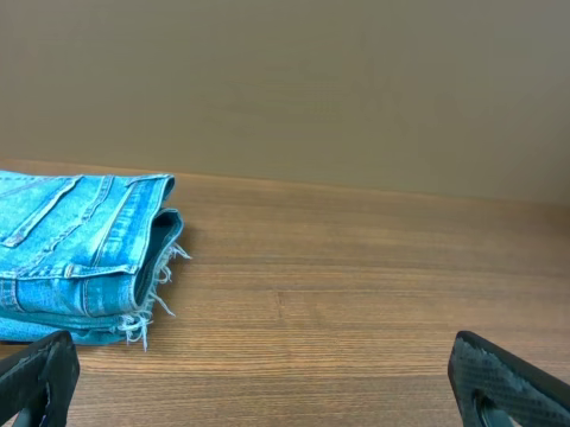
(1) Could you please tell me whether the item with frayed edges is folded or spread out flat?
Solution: It's folded.
(2) Find how much deeper pixel (355, 150) is than pixel (176, 90) in this image. Use inches. Number only.
Solution: 3.6
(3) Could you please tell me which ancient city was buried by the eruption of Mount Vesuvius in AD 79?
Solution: The Roman city of Pompeii was buried by that eruption, along with nearby towns such as Herculaneum.
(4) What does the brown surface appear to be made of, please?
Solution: Wood, or something wood-like.
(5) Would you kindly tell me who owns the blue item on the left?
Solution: Sorry, the photo can't tell me that.
(6) Estimate depth: pixel (435, 395). Use inches. Number only.
Solution: 12.3
